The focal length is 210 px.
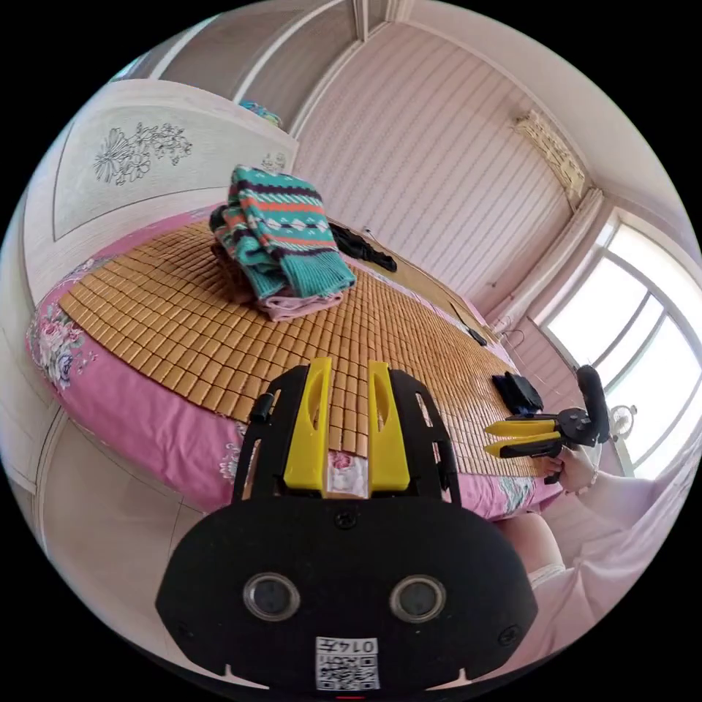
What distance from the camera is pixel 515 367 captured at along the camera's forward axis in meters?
1.464

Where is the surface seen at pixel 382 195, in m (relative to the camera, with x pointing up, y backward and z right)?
(1.593, -1.649, 0.277)

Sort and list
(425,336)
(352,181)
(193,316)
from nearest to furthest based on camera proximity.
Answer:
(193,316) → (425,336) → (352,181)

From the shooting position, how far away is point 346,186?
63.00 inches

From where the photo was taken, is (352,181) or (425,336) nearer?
(425,336)

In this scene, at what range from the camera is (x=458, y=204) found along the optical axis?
1619 millimetres

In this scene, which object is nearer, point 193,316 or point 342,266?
point 193,316

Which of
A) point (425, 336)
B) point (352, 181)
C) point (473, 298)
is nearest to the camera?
point (425, 336)

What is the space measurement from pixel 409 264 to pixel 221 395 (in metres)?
2.065

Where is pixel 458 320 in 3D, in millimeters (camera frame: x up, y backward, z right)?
(267, -1372, 763)

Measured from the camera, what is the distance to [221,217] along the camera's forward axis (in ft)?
1.365

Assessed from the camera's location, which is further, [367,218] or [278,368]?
[367,218]

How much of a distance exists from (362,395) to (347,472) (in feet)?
0.547

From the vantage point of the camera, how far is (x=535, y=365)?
5.574 feet

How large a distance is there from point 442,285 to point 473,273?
0.528 meters

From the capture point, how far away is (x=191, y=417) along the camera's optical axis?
0.827 feet

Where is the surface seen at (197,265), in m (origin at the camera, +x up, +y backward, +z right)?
(0.269, -0.465, -0.462)

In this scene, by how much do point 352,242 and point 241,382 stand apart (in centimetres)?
117.4

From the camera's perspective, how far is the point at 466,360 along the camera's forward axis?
3.031 feet

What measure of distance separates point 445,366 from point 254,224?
2.544ft

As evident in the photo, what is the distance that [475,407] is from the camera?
67.0 cm

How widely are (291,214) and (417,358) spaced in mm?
594

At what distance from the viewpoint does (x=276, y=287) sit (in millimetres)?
408
